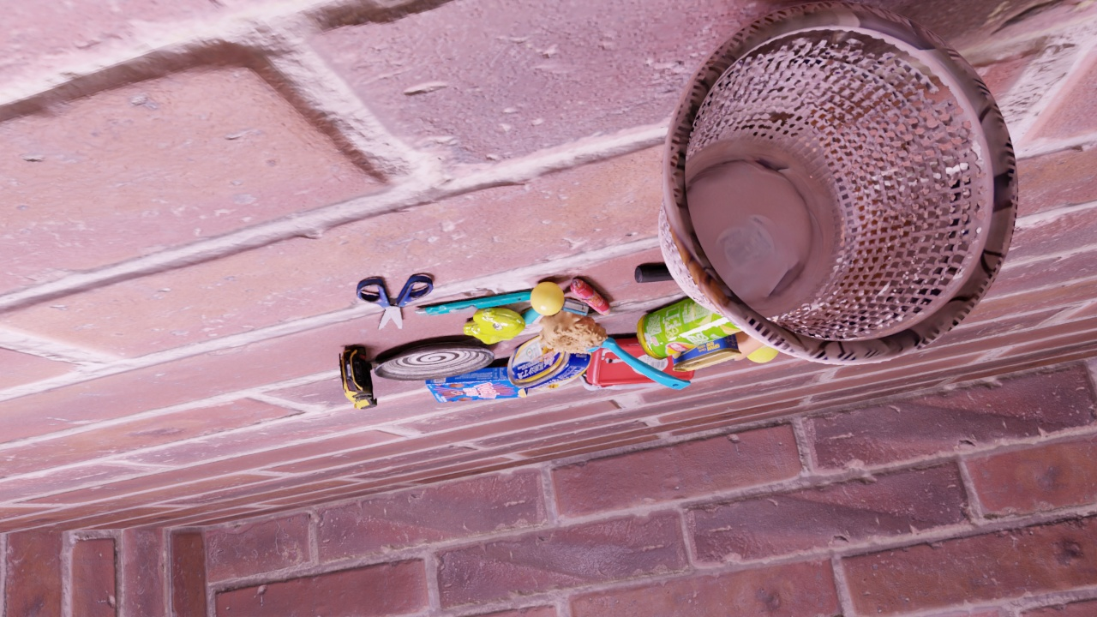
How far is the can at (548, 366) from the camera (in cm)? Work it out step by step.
Opposite edges: (507, 362), (589, 362)
True size across the line of sight ≈ 12.3 cm
Size in the image = 589 - 507 = 82 px
Focal length ≈ 790 px
Depth = focal length × true size / size in the image = 790 × 12.3 / 82 = 118.5 cm
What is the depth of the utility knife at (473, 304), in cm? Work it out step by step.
Opposite edges: (416, 312), (530, 295)
True size across the line of sight ≈ 14.0 cm
Size in the image = √((530 - 416)² + (312 - 295)²) = 115 px
Depth = focal length × true size / size in the image = 790 × 14.0 / 115 = 96.2 cm
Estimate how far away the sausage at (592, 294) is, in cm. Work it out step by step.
Opposite edges: (571, 280), (609, 312)
True size across the line of sight ≈ 6.3 cm
Size in the image = √((609 - 571)² + (312 - 280)²) = 50 px
Depth = focal length × true size / size in the image = 790 × 6.3 / 50 = 99.5 cm
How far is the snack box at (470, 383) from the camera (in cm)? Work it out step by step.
Opposite edges: (430, 392), (518, 387)
True size across the line of sight ≈ 14.6 cm
Size in the image = √((518 - 430)² + (392 - 387)²) = 88 px
Depth = focal length × true size / size in the image = 790 × 14.6 / 88 = 131.1 cm
